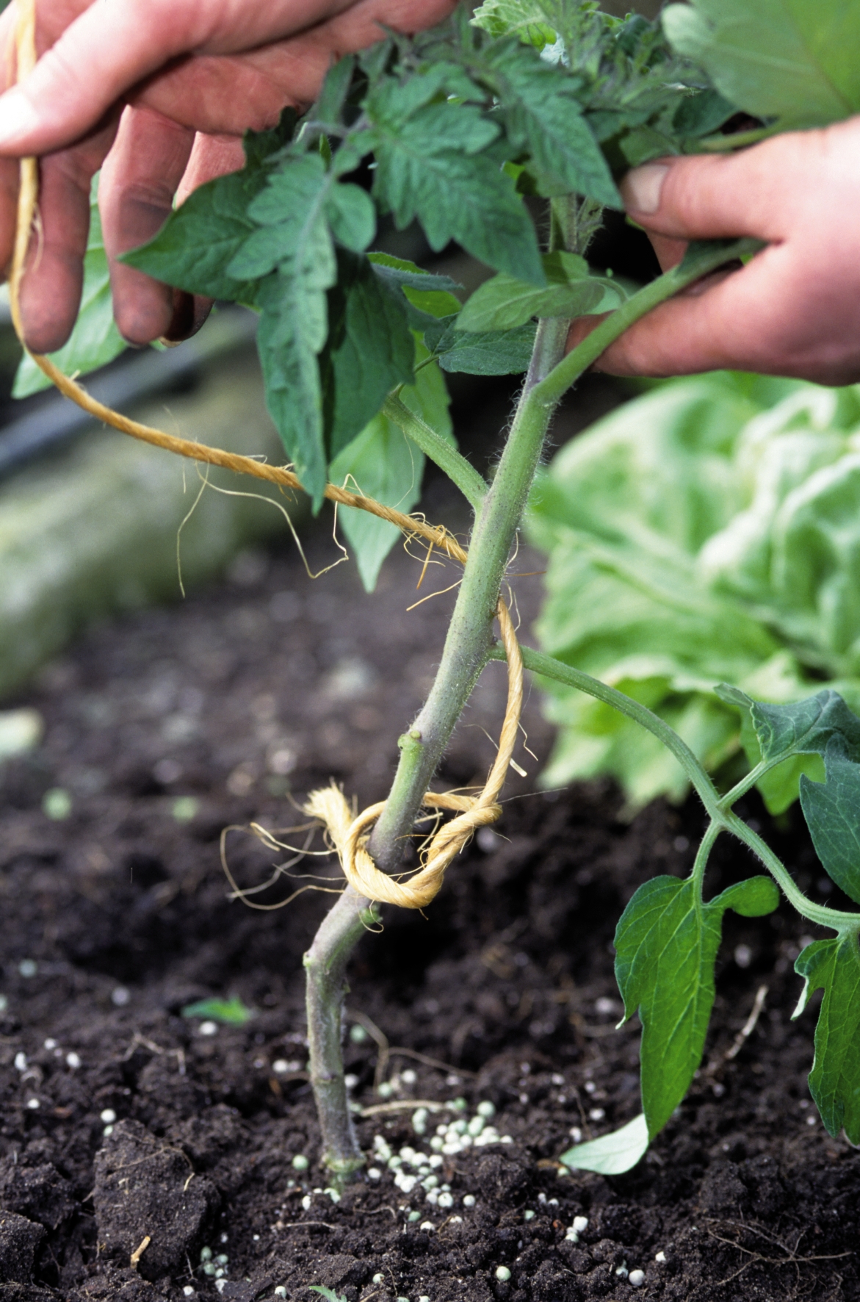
The physical length of the hairy stem at pixel (x=468, y=669) comes to roughly 275 millimeters.
From the viewpoint of this photo, the serrated leaf at pixel (x=298, y=353) is 404 millimeters away.
